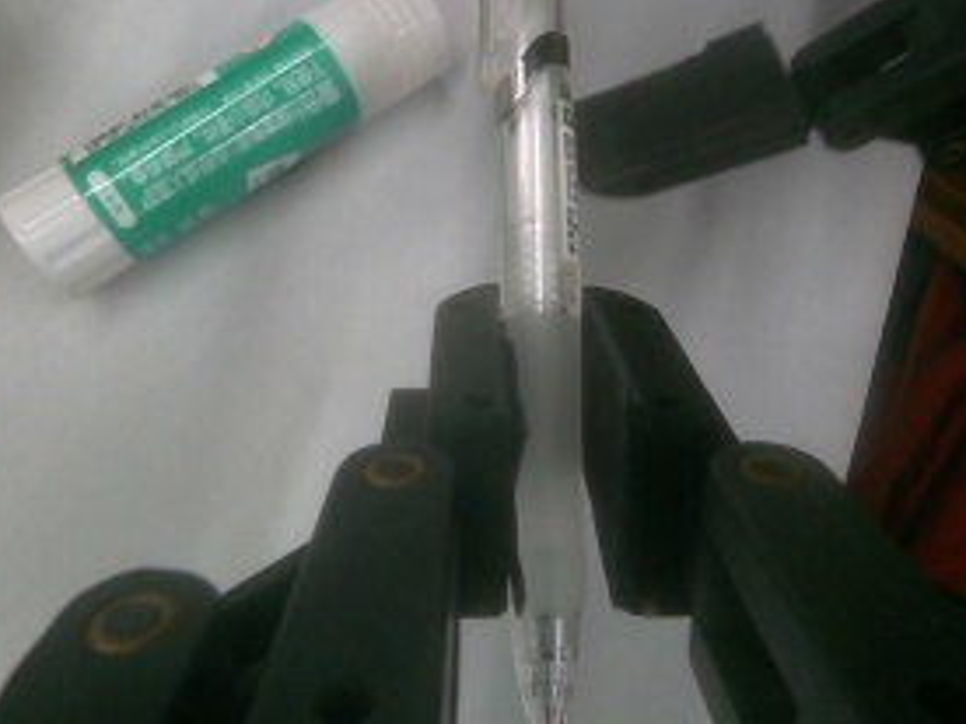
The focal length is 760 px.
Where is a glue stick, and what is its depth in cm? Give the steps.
Location: (225, 134)
Endpoints: (26, 254), (434, 9)
Span in the image = sqrt((434 - 26)^2 + (254 - 9)^2) = 476 px
True span: about 9.5 cm
Depth = focal length * true span / span in the image = 760 * 9.5 / 476 = 15.2 cm
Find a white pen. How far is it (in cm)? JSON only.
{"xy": [523, 50], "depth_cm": 9.4}
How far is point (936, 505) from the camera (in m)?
0.251
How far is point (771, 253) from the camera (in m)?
0.194
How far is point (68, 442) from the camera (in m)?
0.158
